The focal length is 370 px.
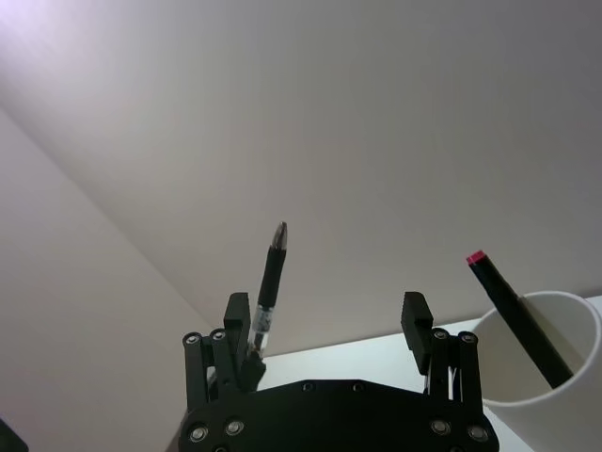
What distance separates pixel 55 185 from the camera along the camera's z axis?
835mm

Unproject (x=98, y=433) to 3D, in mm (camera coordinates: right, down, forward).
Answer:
(-403, 409, 721)

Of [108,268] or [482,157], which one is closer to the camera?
[482,157]

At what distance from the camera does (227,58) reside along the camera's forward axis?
0.430m

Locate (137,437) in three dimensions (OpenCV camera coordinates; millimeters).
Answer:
(-342, 438, 759)

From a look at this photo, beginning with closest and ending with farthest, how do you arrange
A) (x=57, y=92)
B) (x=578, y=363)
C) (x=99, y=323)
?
1. (x=578, y=363)
2. (x=57, y=92)
3. (x=99, y=323)

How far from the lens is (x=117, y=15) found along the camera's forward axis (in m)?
0.487

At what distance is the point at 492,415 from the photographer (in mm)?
327

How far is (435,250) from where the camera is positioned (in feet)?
1.411

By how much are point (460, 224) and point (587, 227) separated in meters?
0.109

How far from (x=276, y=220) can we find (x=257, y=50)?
0.805ft

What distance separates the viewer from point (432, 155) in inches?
14.32

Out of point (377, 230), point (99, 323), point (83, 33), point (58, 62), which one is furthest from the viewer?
point (99, 323)

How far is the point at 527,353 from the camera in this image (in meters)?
0.244

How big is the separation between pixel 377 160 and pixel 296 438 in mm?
338

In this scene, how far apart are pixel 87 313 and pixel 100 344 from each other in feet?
0.236

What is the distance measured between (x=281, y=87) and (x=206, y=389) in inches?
13.93

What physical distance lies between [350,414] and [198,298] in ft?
2.784

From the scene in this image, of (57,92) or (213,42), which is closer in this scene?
(213,42)

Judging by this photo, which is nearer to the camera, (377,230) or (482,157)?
(482,157)

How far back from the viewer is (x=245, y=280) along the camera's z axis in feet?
2.390

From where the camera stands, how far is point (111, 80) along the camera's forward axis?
1.901 ft

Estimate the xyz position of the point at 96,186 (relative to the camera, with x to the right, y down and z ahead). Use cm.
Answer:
(-48.3, -9.2, 85.9)
